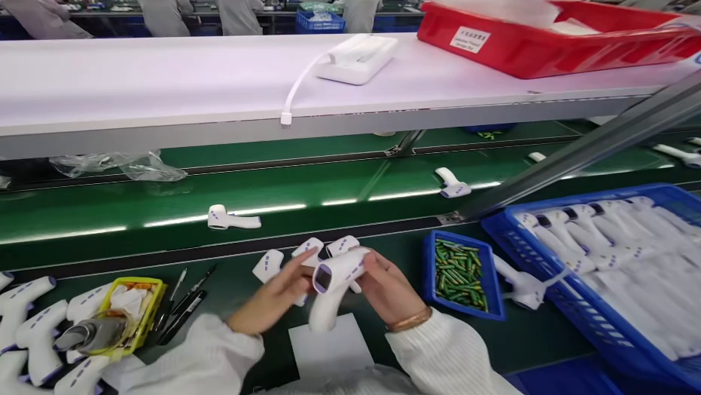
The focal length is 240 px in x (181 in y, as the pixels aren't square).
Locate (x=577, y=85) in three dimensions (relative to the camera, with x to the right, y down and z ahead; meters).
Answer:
(0.277, -0.191, 0.353)

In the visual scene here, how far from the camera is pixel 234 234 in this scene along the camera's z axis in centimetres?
60.3

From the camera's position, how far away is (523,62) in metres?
0.329

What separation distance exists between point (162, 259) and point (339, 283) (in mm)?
481

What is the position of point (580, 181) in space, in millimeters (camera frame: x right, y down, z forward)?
(1408, -174, 1931)

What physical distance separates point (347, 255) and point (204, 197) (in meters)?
1.086

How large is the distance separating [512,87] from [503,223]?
54.3cm

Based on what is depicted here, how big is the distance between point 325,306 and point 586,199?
95.6 centimetres

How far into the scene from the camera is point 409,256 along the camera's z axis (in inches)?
29.67

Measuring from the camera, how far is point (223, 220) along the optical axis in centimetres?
58.8

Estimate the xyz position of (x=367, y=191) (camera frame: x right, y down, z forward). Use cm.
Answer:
(7.7, -4.6, 128.5)

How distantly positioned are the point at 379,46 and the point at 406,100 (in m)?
0.107

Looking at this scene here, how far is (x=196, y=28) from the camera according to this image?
2747mm

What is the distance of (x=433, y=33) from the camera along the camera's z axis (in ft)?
1.238

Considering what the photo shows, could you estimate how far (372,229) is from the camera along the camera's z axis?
0.723 meters

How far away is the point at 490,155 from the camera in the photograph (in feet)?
4.607

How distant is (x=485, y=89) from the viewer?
0.304 meters
